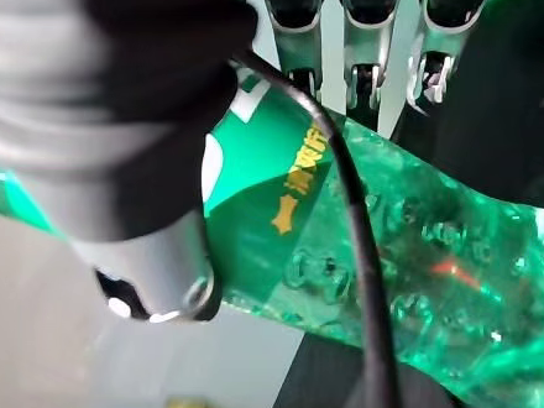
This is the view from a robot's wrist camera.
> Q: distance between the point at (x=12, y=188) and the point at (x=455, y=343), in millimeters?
129 mm
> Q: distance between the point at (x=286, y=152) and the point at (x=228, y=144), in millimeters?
16 mm
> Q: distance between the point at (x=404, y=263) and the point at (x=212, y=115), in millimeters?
75 mm
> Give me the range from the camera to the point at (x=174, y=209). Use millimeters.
72 mm
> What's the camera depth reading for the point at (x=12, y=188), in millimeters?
108 mm
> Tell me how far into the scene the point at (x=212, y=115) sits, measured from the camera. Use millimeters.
63 mm
